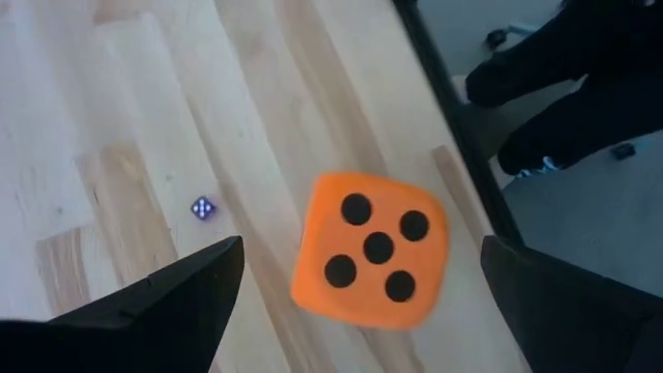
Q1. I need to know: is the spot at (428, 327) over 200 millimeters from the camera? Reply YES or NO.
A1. YES

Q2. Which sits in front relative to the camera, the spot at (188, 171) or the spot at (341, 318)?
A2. The spot at (341, 318) is the nearer one.

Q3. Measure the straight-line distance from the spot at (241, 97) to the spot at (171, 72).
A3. Close to 56 millimeters.

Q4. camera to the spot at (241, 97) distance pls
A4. Roughly 258 millimeters from the viewpoint.

